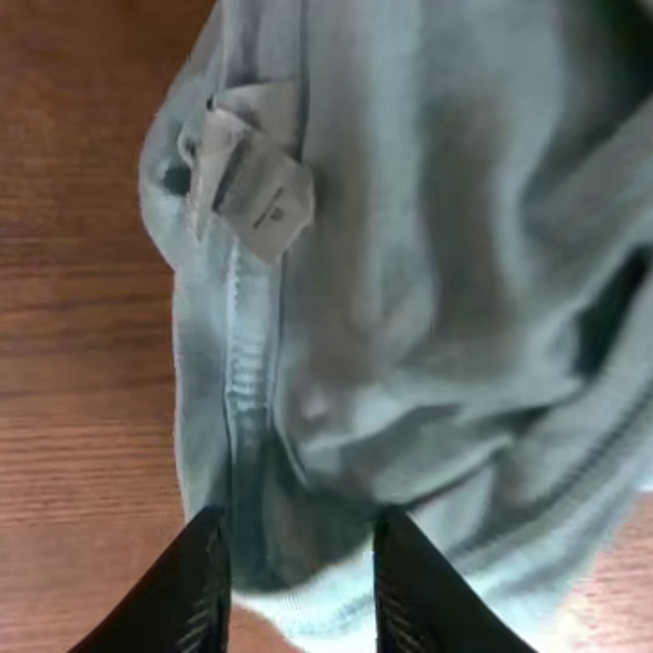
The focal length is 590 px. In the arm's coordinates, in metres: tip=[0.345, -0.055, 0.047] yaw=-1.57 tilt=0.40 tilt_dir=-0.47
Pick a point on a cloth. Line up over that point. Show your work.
Cloth: pixel (624, 102)
Where the gripper would land: (280, 487)
Gap right in the image ≈ 0.056 m
Gap up in the image ≈ 0.072 m
Image right, in the arm's axes = (cos(yaw), sin(yaw)) = (cos(-1.57), sin(-1.57)) = (0.001, -1.000)
Image up, in the arm's axes = (-sin(yaw), cos(yaw)) = (1.000, 0.001)
Move = gap right × image right + gap up × image up = 0.056 × (0.001, -1.000) + 0.072 × (1.000, 0.001) = (0.072, -0.056) m
New position = tip + move = (0.345, -0.055) + (0.072, -0.056) = (0.417, -0.111) m
Length of the move = √(0.072² + (-0.056)²) = 0.091 m
Lined up before the move (within 0.02 m)? 0.091 ≥ 0.02, so no
